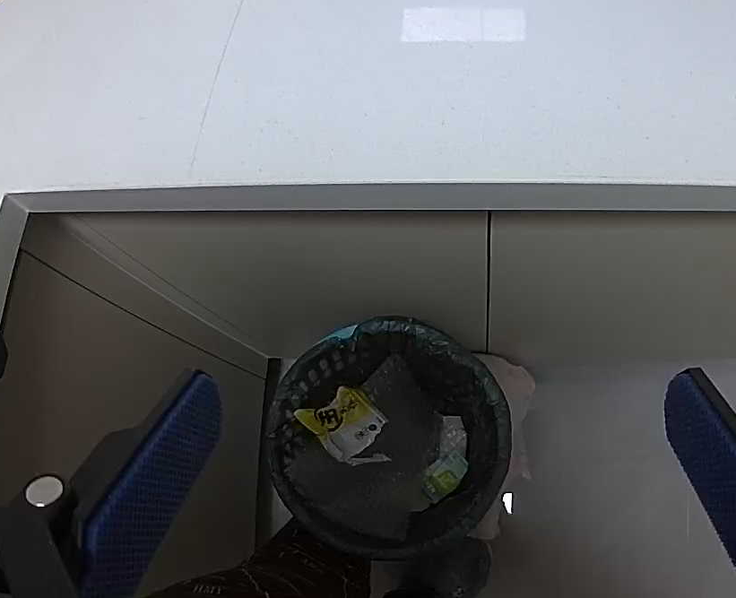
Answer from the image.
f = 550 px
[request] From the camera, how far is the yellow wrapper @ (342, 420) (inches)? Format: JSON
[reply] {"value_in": 25.6}
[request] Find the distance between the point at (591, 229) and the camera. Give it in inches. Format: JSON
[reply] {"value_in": 16.1}
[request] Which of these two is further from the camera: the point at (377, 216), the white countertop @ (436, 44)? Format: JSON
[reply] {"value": "point at (377, 216)"}
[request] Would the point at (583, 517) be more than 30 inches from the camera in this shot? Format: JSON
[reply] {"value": true}
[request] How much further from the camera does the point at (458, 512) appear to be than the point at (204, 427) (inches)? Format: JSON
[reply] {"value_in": 19.5}
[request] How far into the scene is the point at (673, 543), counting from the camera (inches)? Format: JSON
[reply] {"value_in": 36.5}
